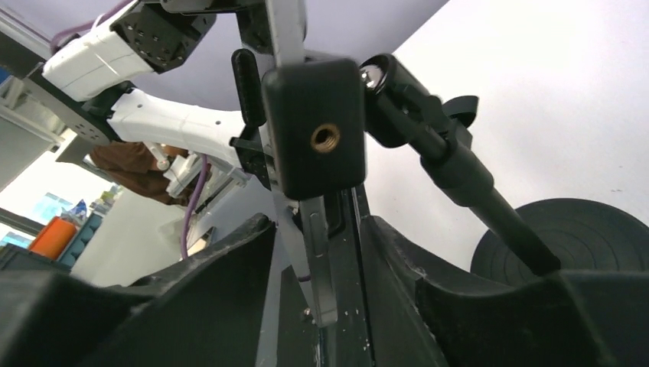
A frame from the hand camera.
closer to camera: the spot at pixel [314, 335] or the spot at pixel [139, 253]? Tell me briefly.
It's the spot at pixel [314, 335].
Quick one: the spot at pixel [568, 132] nearer the lens than the spot at pixel [135, 183]?
yep
Which is the far one, the spot at pixel [515, 72] or the spot at pixel [276, 101]? Tell me briefly.
The more distant is the spot at pixel [515, 72].
Distance between the spot at pixel [314, 335] and the spot at pixel [482, 66] please
(in mm) Tell me briefly.
approx 368 millimeters
What is the distance between the camera and the spot at pixel [482, 66] (mm)? Tell me briefly.
Looks like 396 millimeters.
Distance of the spot at pixel [568, 132] relative to the spot at pixel [276, 101] (mm)? Tell me briefly.
The distance is about 283 millimeters.
